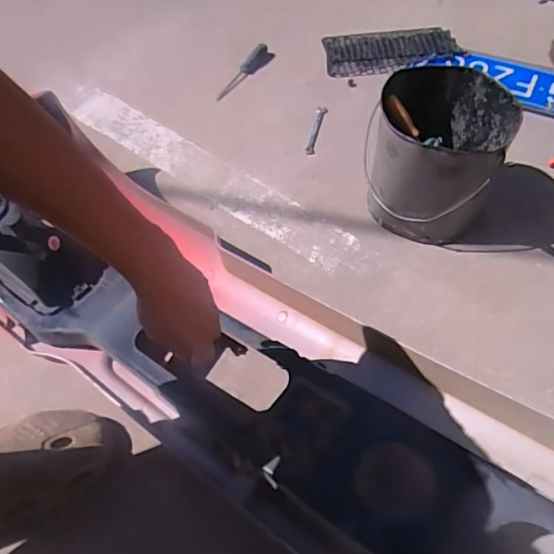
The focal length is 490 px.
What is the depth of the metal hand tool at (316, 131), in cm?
110.3
